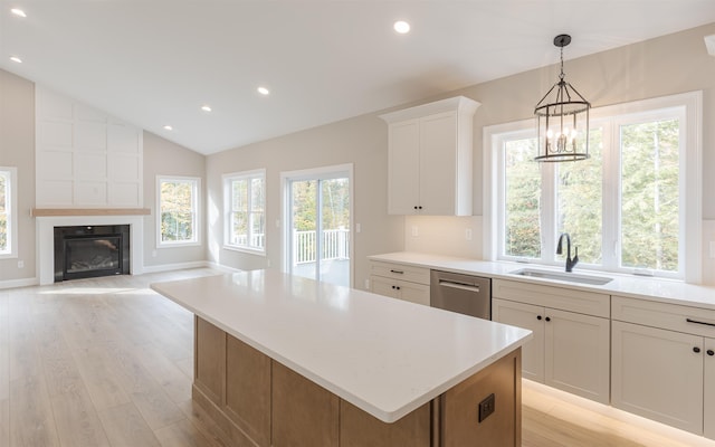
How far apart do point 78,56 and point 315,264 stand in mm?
4427

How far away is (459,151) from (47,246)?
7405 mm

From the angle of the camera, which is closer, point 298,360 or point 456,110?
point 298,360

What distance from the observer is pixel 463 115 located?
367cm

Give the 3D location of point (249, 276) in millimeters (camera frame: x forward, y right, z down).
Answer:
(2969, -859, 423)

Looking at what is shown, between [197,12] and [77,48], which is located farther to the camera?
[77,48]

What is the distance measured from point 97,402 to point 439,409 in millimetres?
2705

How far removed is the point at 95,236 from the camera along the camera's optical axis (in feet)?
24.3

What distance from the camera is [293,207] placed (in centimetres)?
646

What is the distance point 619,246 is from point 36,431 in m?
4.37

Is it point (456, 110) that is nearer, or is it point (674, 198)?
point (674, 198)

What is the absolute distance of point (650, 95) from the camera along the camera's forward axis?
2.78 metres

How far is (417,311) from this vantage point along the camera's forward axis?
6.54 feet

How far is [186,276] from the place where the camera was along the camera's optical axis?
25.0 ft

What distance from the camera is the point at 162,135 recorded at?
7.97 metres

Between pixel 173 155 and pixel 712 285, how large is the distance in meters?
8.87

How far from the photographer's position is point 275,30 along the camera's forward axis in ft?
11.8

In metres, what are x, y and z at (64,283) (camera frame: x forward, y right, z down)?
(6.90, -5.43, 1.11)

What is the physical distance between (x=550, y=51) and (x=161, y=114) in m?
6.29

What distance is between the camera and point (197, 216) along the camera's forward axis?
871 cm

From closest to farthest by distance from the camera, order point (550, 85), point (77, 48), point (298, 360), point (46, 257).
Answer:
point (298, 360) < point (550, 85) < point (77, 48) < point (46, 257)

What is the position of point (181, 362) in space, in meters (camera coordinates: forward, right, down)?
(3.43, -1.62, 1.28)

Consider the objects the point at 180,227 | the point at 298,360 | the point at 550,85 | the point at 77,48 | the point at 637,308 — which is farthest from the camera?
the point at 180,227
